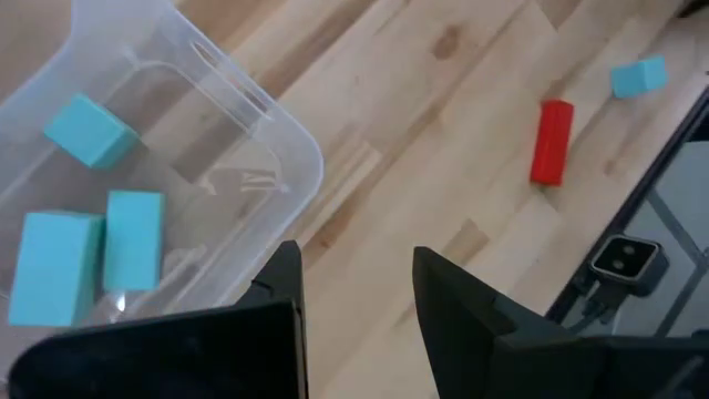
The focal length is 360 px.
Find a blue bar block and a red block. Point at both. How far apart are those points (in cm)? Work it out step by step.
Blue bar block: pixel (136, 208), depth ≈ 21.6 cm
Red block: pixel (557, 110), depth ≈ 31.7 cm
Offset across the image ≈ 32.4 cm
Depth offset = 31.7 − 21.6 = 10.1 cm
Total distance = √(offset across the image² + depth offset²) = √(32.4² + 10.1²) = 33.9 cm
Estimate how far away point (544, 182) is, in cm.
32.2
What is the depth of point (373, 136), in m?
0.281
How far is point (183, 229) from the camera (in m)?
0.242
